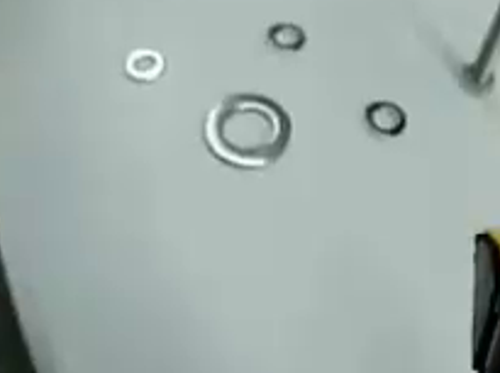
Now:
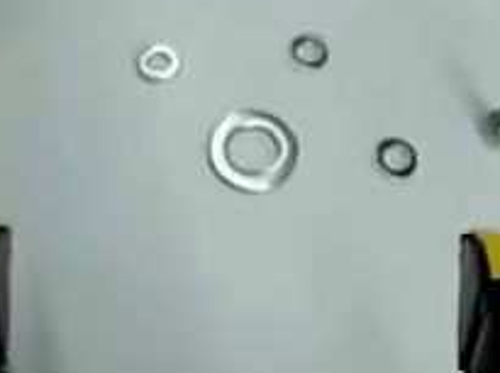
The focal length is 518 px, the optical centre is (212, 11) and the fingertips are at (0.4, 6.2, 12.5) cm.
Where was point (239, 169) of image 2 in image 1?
[235, 148]
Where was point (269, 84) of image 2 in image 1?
[252, 69]
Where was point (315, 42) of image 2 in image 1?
[292, 28]
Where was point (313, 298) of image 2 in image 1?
[325, 258]
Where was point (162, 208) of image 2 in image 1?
[165, 194]
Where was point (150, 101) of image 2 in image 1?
[139, 100]
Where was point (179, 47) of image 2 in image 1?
[162, 49]
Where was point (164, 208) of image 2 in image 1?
[168, 194]
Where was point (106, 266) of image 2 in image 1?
[117, 257]
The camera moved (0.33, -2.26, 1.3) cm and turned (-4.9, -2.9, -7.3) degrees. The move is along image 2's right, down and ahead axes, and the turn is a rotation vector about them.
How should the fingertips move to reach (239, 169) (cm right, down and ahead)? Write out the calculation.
In image 1: (235, 148)
Lens distortion: small
Corrected for the turn = (235, 148) rotated by (4.9, 2.9, 7.3) degrees = (246, 105)
Shift in y = 105 - 169 = -64 px
Pixels from centre = 105 - 11 = 94 px
Depth = (focal length * move down - pixels from centre * move ahead) / shift = (518 * (-2.26) - 94 * 1.3) / (-64) = (-1170.68 - 122.2) / (-64) = -1292.88 / (-64) = 20.2 cm
Right of the camera ~ 1.1 cm
Down from the camera ~ 6.4 cm
From the fingertips = (right, down, depth) - fingertips = (1.1, 6.4, 20.2) - (0.4, 6.2, 12.5) = (0.7, 0.2, 7.7) cm
Between the fingers? no
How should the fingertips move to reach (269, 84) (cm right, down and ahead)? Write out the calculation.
In image 1: (252, 69)
Lens distortion: small
Corrected for the turn = (252, 69) rotated by (4.9, 2.9, 7.3) degrees = (273, 31)
Shift in y = 31 - 84 = -53 px
Pixels from centre = 31 - 11 = 20 px
Depth = (focal length * move down - pixels from centre * move ahead) / shift = (518 * (-2.26) - 20 * 1.3) / (-53) = (-1170.68 - 26) / (-53) = -1196.68 / (-53) = 22.6 cm
Right of the camera = (x - centre x) * depth / focal length = (269 - 212) * 22.6 / 518 = 2.5 cm
Down from the camera = (y - centre y) * depth / focal length = (84 - 11) * 22.6 / 518 = 3.2 cm
From the fingertips = (right, down, depth) - fingertips = (2.5, 3.2, 22.6) - (0.4, 6.2, 12.5) = (2.1, -3.0, 10.1) cm
Between the fingers? no
